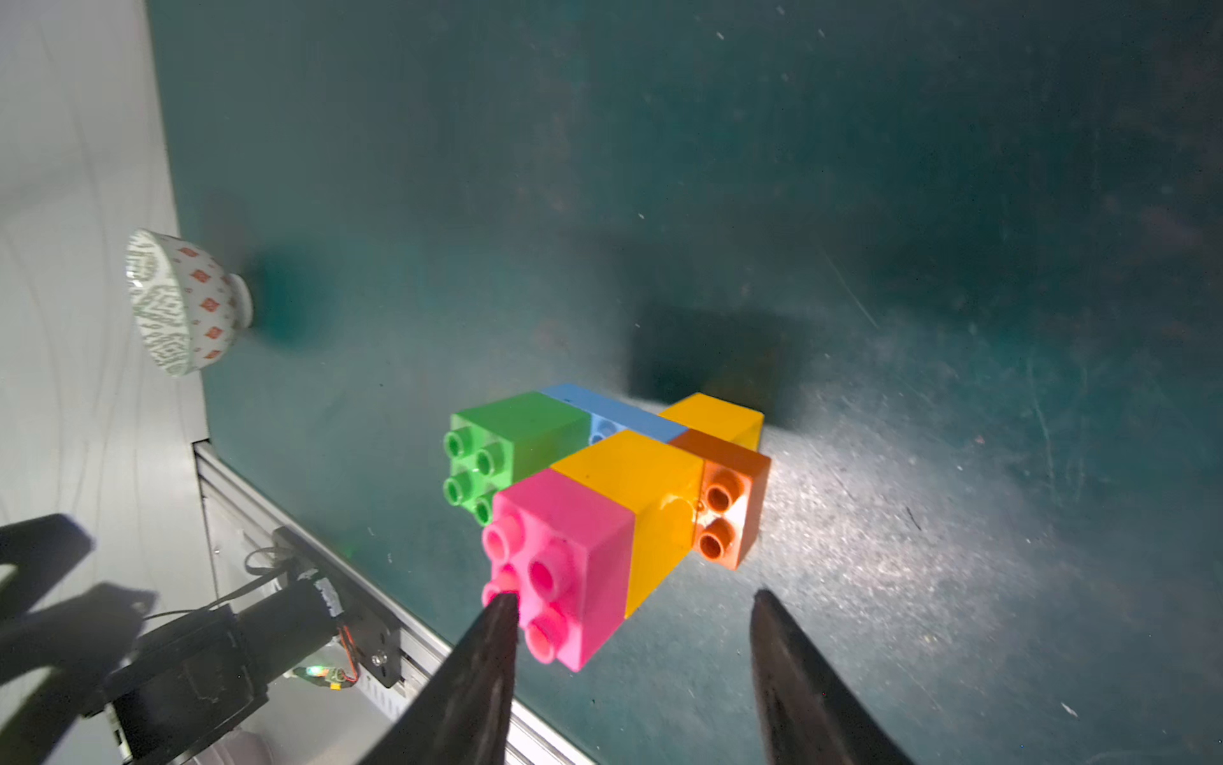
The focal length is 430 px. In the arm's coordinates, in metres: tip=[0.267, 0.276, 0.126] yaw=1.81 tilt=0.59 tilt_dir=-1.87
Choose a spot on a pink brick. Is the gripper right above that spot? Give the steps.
Pink brick: at (563, 563)
Spot straight below the gripper: (692, 532)
Gap right in the image ~ -0.014 m
Gap up in the image ~ 0.010 m, after correcting for the viewing angle (in raw pixels, the point is below the landing spot)
Image right, in the arm's axes = (cos(yaw), sin(yaw)) = (cos(1.81), sin(1.81)) = (-0.237, 0.972)
Image up, in the arm's axes = (-sin(yaw), cos(yaw)) = (-0.972, -0.237)
Move = gap right * image right + gap up * image up = -0.014 * (-0.237, 0.972) + 0.010 * (-0.972, -0.237) = (-0.006, -0.016) m
Goal = tip + move = (0.267, 0.276) + (-0.006, -0.016) = (0.261, 0.260) m
Distance to move = sqrt((-0.006)**2 + (-0.016)**2) = 0.017 m
Lined up (within 0.02 m)? 0.017 < 0.02, so yes
